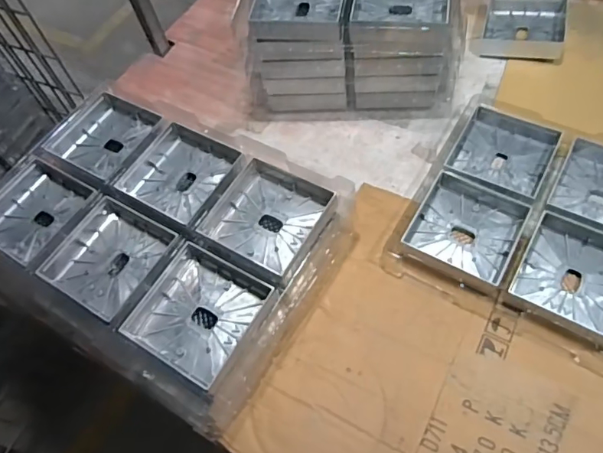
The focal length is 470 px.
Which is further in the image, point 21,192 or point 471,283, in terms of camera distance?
point 21,192

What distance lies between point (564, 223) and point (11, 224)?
78.7 centimetres

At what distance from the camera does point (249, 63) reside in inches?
30.58

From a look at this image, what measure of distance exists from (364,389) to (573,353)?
26.1 centimetres

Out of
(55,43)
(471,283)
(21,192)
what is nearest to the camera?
(471,283)

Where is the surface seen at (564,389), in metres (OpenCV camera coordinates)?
(0.314, 0.195, 0.567)

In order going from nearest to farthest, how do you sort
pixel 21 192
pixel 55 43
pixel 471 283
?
pixel 471 283 < pixel 21 192 < pixel 55 43

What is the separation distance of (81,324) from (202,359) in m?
0.176

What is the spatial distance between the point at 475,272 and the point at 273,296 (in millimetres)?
285

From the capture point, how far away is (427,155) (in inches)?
30.29

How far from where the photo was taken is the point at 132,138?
0.747 meters

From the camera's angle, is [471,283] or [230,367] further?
[471,283]

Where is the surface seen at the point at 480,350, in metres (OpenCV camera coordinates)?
(0.226, 0.156, 0.599)

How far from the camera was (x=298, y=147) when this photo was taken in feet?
2.661

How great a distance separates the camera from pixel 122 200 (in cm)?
66.5

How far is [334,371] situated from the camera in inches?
23.87

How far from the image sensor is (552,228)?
656 millimetres

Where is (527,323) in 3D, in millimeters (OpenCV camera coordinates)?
(291, 125, 611)

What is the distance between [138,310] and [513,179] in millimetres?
567

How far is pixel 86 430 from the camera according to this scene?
131.2cm

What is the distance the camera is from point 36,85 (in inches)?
47.06

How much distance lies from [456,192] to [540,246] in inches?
5.36

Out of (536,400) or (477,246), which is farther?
(477,246)
